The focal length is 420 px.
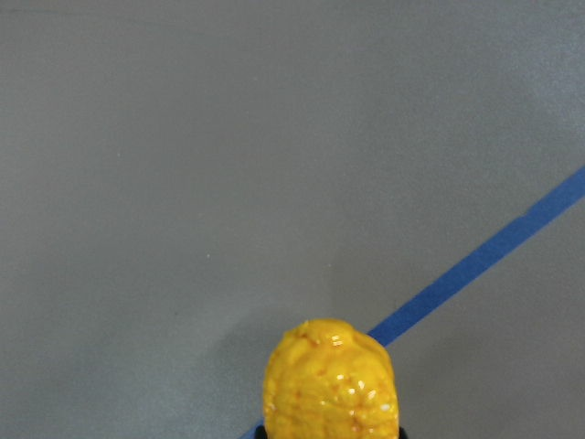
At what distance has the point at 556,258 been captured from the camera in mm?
178

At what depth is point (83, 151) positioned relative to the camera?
0.673ft

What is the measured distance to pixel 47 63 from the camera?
0.670 feet

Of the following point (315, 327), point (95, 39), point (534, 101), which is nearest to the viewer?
point (315, 327)

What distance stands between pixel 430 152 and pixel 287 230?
7.2 cm

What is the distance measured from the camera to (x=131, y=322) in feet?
0.681

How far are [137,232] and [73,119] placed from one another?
0.208 ft

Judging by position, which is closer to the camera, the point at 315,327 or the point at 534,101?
the point at 315,327

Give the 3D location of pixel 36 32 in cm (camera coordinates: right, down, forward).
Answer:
(-12.5, -9.0, 20.4)

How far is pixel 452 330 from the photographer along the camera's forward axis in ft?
0.612

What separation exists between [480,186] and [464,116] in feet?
0.100

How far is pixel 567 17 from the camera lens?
0.172 m

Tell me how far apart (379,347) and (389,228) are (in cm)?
5.9

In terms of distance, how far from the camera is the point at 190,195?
0.653 ft

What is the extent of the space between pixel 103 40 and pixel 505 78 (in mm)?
183

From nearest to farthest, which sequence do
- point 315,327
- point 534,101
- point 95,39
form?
point 315,327, point 534,101, point 95,39

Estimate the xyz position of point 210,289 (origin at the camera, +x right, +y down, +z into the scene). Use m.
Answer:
(-0.039, 0.034, 0.201)

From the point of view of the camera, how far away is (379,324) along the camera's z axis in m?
0.191

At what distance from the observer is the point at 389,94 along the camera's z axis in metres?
0.184

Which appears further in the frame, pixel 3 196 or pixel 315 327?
pixel 3 196

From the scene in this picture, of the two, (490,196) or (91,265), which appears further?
(91,265)

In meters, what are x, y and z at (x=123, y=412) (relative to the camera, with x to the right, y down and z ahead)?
(-0.085, 0.098, 0.212)

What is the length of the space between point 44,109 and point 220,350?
0.479ft
